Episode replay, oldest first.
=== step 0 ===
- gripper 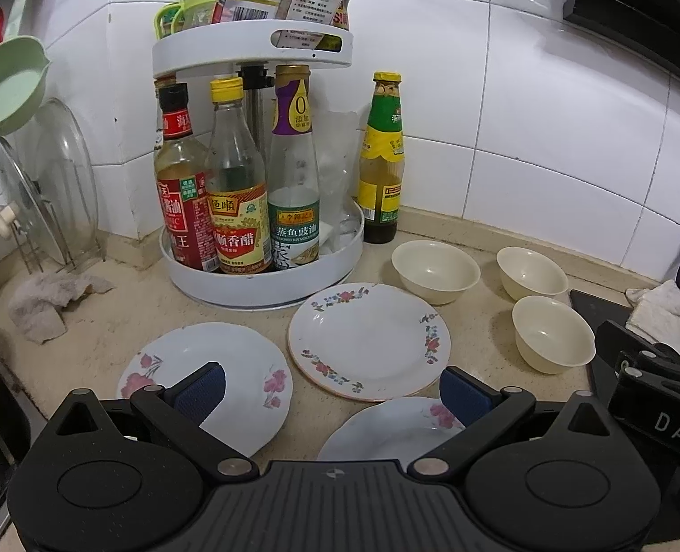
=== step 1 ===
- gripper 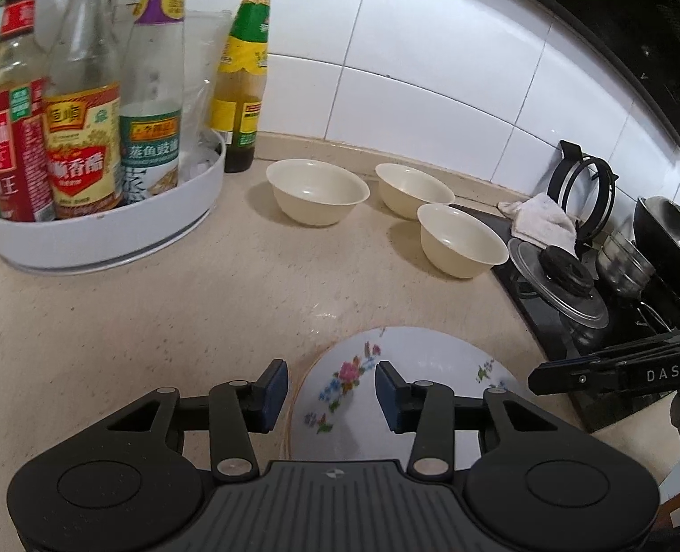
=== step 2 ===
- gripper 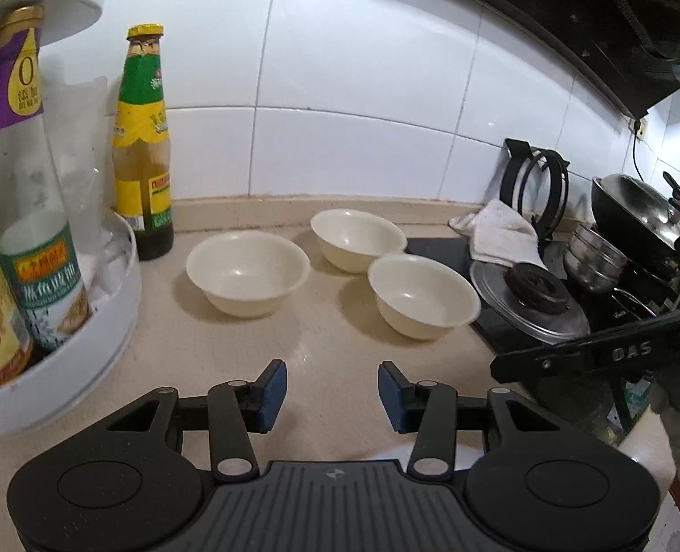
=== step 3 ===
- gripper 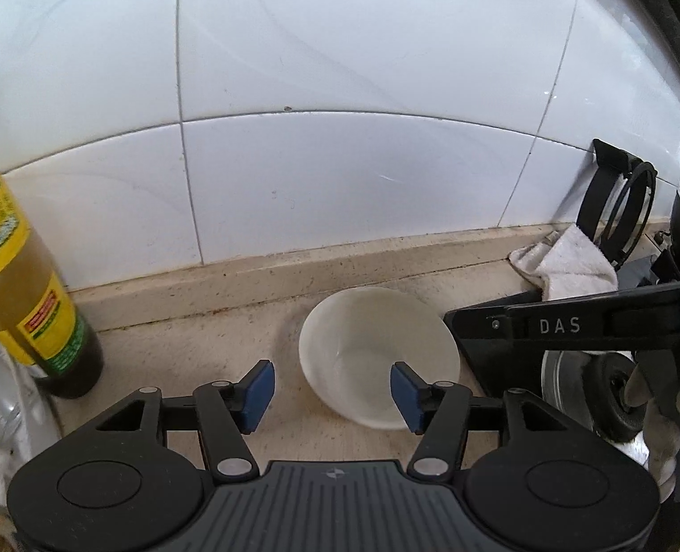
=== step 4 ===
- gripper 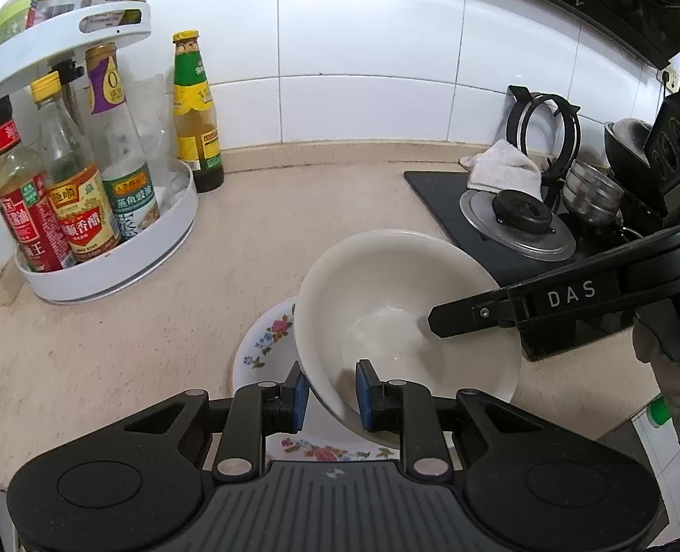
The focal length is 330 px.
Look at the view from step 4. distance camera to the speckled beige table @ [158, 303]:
12.8 inches
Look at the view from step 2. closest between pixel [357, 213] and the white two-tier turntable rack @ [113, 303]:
The white two-tier turntable rack @ [113, 303]
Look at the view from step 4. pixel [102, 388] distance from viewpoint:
9.5 inches
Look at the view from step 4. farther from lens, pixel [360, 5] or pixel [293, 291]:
Pixel [360, 5]
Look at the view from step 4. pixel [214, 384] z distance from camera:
10.2 inches
